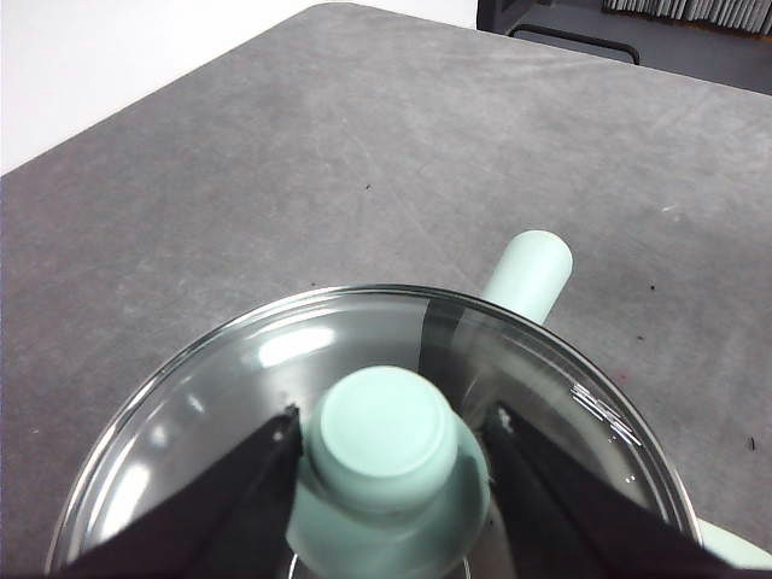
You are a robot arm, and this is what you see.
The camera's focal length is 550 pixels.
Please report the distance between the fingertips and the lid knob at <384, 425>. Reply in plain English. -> From the fingertips, the distance to the lid knob at <384, 425> comes to 13 mm.
